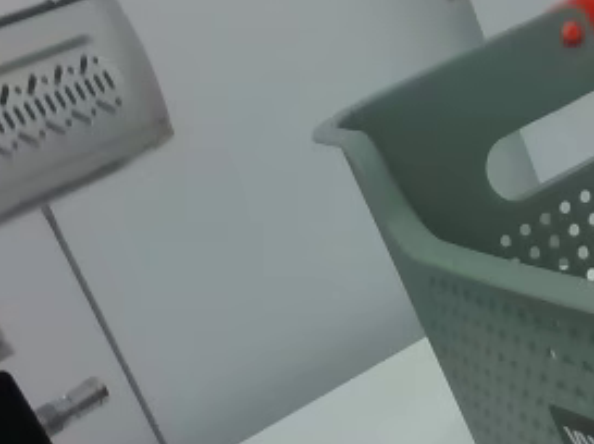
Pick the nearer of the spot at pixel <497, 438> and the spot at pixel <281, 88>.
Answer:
the spot at pixel <497, 438>
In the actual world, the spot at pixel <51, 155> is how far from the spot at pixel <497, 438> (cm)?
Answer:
18.4 cm
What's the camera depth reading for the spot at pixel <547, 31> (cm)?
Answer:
51.6 cm
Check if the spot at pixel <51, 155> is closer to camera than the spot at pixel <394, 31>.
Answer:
yep
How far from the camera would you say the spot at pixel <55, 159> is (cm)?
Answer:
35.7 cm
